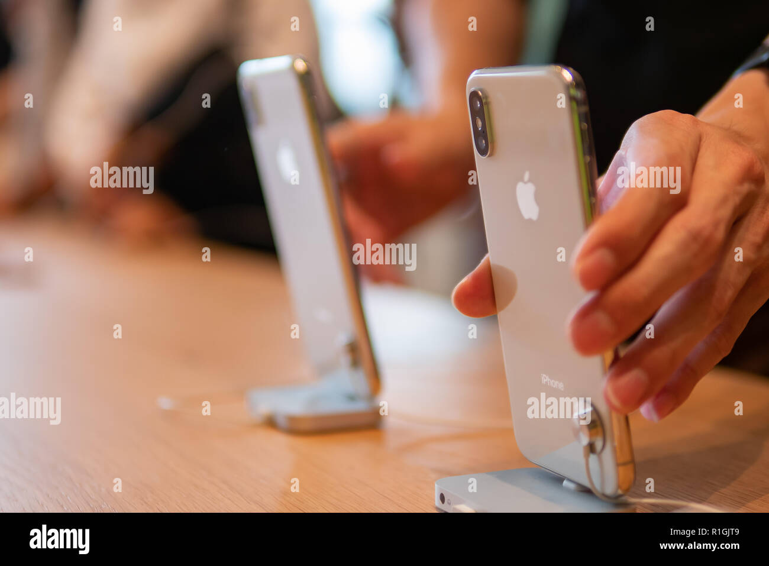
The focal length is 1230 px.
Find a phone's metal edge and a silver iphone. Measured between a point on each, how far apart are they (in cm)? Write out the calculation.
Phone's metal edge: at (591, 213), depth ≈ 39.3 cm
Silver iphone: at (538, 266), depth ≈ 42.2 cm
Gap across the image ≈ 2.1 cm
Depth gap = 42.2 − 39.3 = 2.9 cm
Distance = √(gap across the image² + depth gap²) = √(2.1² + 2.9²) = 3.6 cm
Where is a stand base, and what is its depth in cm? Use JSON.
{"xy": [517, 494], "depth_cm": 43.8}
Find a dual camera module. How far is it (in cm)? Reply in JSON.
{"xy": [479, 122], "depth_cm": 43.1}
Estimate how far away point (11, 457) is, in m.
0.51
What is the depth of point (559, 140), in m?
0.40
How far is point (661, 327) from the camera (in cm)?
40.5
